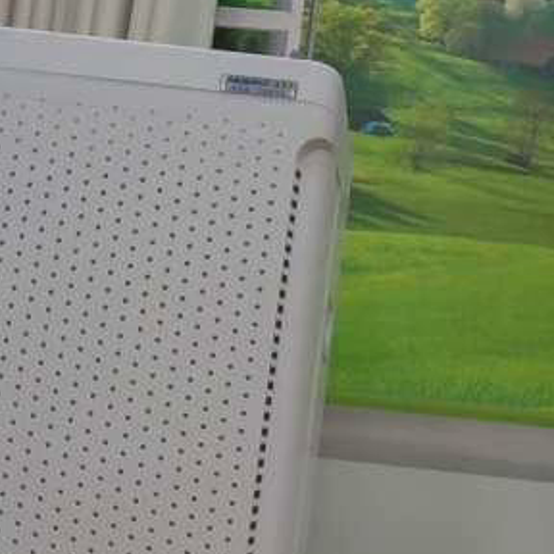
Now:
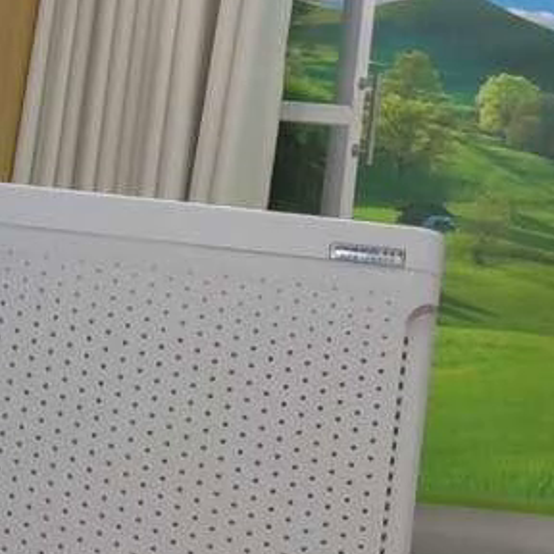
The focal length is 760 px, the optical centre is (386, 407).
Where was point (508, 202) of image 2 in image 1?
[448, 108]
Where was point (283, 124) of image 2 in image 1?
[222, 28]
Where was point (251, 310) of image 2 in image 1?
[140, 141]
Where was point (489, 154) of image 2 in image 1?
[429, 61]
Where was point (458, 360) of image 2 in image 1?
[396, 265]
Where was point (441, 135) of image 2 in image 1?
[380, 41]
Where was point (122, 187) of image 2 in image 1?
hidden
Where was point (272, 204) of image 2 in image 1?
hidden
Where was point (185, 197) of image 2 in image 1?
hidden
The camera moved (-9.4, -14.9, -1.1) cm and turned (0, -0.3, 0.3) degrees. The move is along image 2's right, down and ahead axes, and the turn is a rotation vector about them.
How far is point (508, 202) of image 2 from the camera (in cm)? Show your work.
Same point in image 1: (448, 108)
Lens distortion: small
With the camera's turn undone = (448, 108) rotated by (0, 0.3, -0.3) degrees = (450, 108)
Disparity in y = 108 - 202 = -94 px
Pixels from centre = 108 - 407 = -299 px
Depth = (focal length * move down - pixels from centre * move ahead) / disparity = (760 * (-14.9) - (-299) * (-1.1)) / (-94) = (-11324 - 328.9) / (-94) = -11652.9 / (-94) = 124.0 cm
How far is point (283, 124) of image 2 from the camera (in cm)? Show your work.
Same point in image 1: (222, 28)
Lens distortion: small
With the camera's turn undone = (222, 28) rotated by (0, 0.3, -0.3) degrees = (224, 29)
Disparity in y = 29 - 124 = -95 px
Pixels from centre = 29 - 407 = -378 px
Depth = (focal length * move down - pixels from centre * move ahead) / disparity = (760 * (-14.9) - (-378) * (-1.1)) / (-95) = (-11324 - 415.8) / (-95) = -11739.8 / (-95) = 123.6 cm
